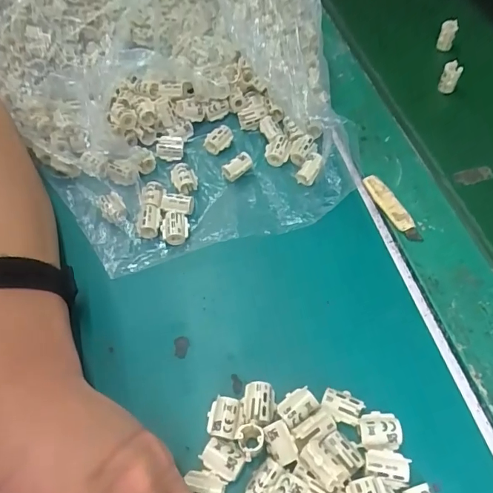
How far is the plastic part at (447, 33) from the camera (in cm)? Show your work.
Edge pixels: (452, 19), (442, 52)
Real size across the view ≈ 3.2 cm
Size in pixels = √((452 - 442)² + (52 - 19)²) = 34 px
Focal length ≈ 440 px
Depth = focal length × real size / size in pixels = 440 × 3.2 / 34 = 41.4 cm
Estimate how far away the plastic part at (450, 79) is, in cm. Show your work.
Edge pixels: (457, 60), (442, 94)
Real size across the view ≈ 3.2 cm
Size in pixels = √((457 - 442)² + (94 - 60)²) = 37 px
Depth = focal length × real size / size in pixels = 440 × 3.2 / 37 = 38.1 cm
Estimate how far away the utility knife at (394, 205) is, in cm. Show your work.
Edge pixels: (367, 176), (418, 241)
Real size across the view ≈ 5.9 cm
Size in pixels = √((418 - 367)² + (241 - 176)²) = 83 px
Depth = focal length × real size / size in pixels = 440 × 5.9 / 83 = 31.3 cm
